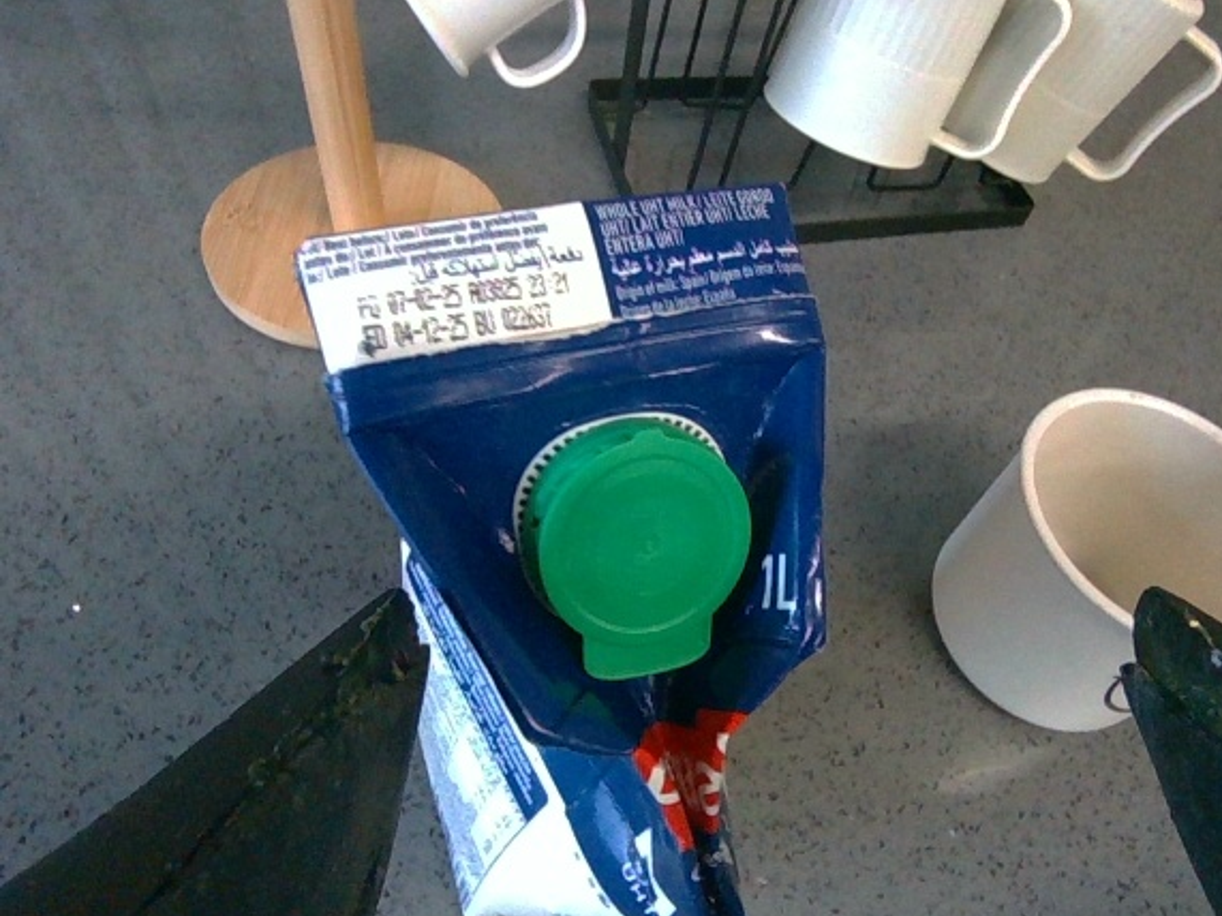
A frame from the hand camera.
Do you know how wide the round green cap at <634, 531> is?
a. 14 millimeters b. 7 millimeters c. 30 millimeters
c

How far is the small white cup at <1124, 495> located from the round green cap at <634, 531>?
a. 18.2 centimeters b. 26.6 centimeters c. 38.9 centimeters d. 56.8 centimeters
b

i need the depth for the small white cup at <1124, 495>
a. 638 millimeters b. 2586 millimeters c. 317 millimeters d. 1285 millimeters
c

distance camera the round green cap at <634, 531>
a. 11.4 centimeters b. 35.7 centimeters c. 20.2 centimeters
a

